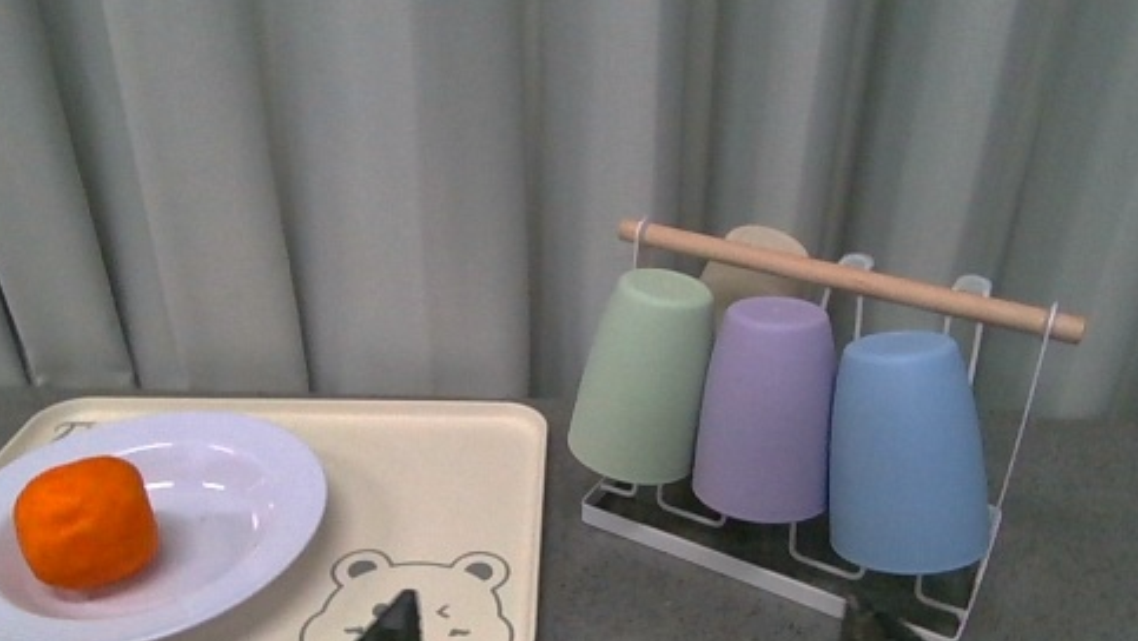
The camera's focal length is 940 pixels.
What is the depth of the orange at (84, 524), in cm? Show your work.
Physical span ≈ 6.8 cm
Edge pixels: (66, 465), (103, 582)
Span in pixels = √((103 − 66)² + (582 − 465)²) = 123 px
Depth = focal length × physical span / span in pixels = 940 × 6.8 / 123 = 52.0 cm
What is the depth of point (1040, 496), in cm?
61.8
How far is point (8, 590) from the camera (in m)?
0.514
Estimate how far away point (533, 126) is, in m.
0.660
